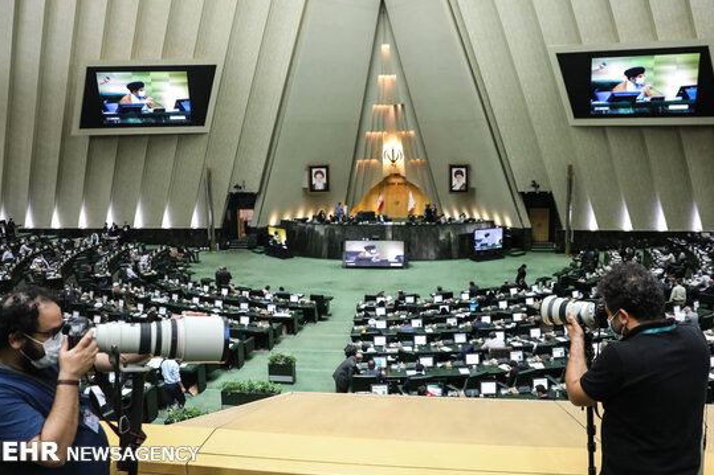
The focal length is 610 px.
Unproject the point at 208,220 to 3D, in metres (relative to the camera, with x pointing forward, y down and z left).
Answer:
(26.87, -0.75, 6.47)

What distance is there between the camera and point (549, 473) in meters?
1.98

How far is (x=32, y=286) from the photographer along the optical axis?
1989 mm

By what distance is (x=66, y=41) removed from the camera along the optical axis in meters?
23.8

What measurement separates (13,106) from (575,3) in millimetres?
21806

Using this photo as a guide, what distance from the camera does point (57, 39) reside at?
23859 mm

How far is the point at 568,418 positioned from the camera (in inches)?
103

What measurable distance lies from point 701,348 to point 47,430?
196 cm

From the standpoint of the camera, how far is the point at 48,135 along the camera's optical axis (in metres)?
25.5

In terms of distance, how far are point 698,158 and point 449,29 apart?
408 inches

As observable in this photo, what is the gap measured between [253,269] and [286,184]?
19.8ft

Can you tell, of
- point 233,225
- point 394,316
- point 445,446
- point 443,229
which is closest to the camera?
point 445,446

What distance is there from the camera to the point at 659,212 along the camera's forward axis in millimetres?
23870

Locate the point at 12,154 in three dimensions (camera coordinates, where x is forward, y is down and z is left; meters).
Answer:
(25.70, -3.47, 14.33)

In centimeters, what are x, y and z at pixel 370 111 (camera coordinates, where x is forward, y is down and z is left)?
(2791, -571, -60)

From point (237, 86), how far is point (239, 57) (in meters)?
1.13

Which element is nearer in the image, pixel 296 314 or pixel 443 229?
pixel 296 314

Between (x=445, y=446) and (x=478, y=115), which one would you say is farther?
(x=478, y=115)

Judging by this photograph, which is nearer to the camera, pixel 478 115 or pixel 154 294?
pixel 154 294

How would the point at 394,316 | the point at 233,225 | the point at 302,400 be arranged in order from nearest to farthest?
1. the point at 302,400
2. the point at 394,316
3. the point at 233,225

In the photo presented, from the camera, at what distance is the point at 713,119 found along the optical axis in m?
20.4

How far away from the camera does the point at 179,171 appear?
2645cm

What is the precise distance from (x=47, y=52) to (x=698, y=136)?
81.2 ft
